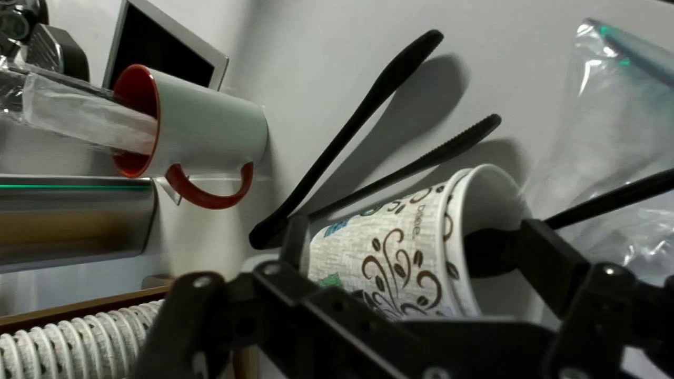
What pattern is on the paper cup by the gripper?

brown swirls and coffee beans

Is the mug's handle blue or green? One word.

Red

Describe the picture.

A black gripper is at a patterned paper cup lying on a light surface, with black plastic cutlery, a mug with a red handle, clear plastic packaging and a stack of ribbed white cups nearby.

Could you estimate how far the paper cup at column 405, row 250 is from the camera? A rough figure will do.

Approx. 7 in.

